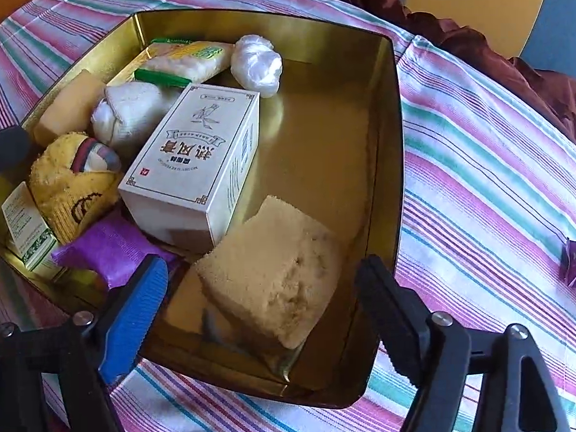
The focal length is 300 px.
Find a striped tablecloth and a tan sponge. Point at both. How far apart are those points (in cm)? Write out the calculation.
Striped tablecloth: at (486, 176), depth ≈ 21.8 cm
Tan sponge: at (283, 278), depth ≈ 13.5 cm
Offset across the image ≈ 20.3 cm
Depth offset = 21.8 - 13.5 = 8.3 cm
Total distance = √(offset across the image² + depth offset²) = √(20.3² + 8.3²) = 21.9 cm
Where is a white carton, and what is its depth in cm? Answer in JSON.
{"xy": [195, 171], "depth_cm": 14.8}
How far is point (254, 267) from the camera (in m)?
0.138
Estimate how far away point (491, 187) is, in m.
0.212
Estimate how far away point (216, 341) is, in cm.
15.3
